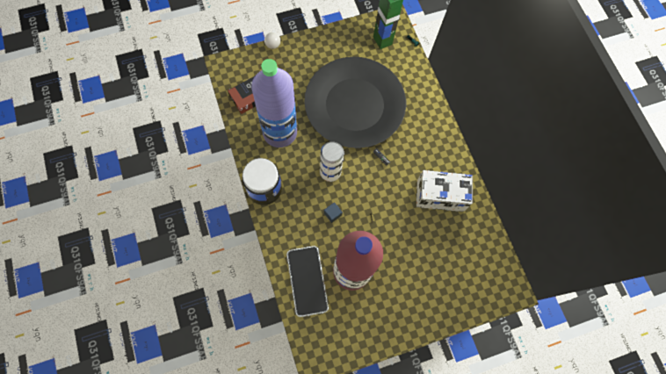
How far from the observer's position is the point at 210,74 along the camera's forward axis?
1323 millimetres

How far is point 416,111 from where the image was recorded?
1.31m

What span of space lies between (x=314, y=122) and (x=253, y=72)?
22.8 centimetres

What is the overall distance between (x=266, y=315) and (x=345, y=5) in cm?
148.8

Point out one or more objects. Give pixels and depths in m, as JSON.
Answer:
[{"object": "ball", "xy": [272, 40], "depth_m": 1.317}, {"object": "box", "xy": [387, 16], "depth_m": 1.229}, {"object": "plate", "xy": [355, 102], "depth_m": 1.307}, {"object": "jar", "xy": [262, 182], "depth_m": 1.119}]

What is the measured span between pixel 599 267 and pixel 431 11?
1.61m

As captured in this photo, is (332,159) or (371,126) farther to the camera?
(371,126)

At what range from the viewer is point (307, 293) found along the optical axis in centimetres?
114.3

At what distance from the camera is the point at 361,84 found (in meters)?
1.32

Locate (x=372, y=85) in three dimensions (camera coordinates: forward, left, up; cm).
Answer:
(132.4, -10.4, 27.0)

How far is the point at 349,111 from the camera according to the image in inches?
51.07

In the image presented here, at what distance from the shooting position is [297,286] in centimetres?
114.7

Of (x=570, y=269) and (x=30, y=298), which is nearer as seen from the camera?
(x=570, y=269)

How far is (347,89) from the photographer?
1317 millimetres

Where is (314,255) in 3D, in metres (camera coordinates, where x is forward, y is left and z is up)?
(1.172, 0.043, -0.161)

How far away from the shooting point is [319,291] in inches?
45.09

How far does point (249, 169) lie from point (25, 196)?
1425 mm
